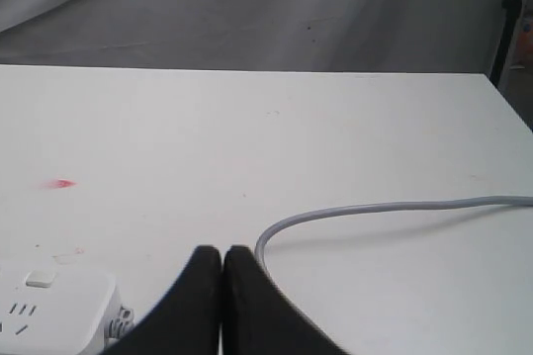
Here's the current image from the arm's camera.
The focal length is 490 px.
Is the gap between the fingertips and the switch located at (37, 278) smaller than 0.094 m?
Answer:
No.
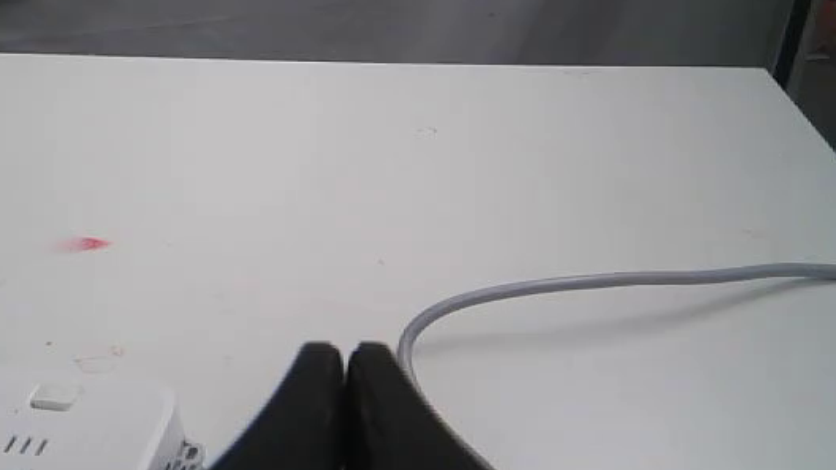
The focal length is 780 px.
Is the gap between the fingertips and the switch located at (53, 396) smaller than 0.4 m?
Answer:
Yes.
